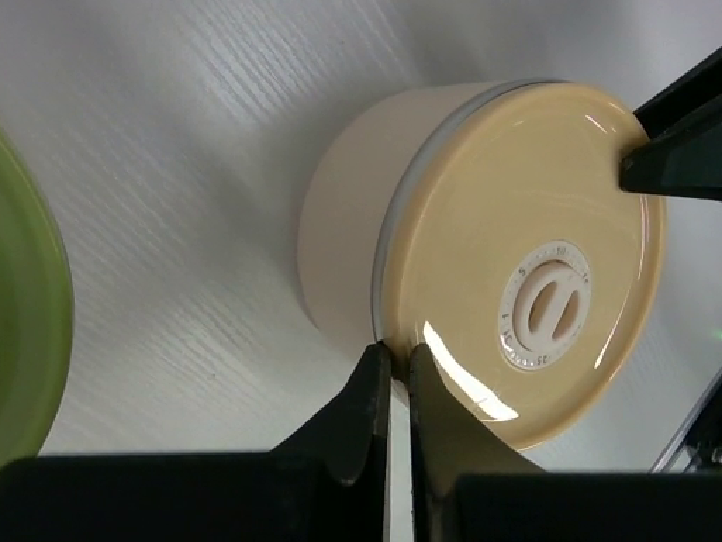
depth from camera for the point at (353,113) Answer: approximately 0.193 meters
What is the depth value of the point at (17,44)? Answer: approximately 0.143 meters
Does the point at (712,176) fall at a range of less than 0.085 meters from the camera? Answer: no
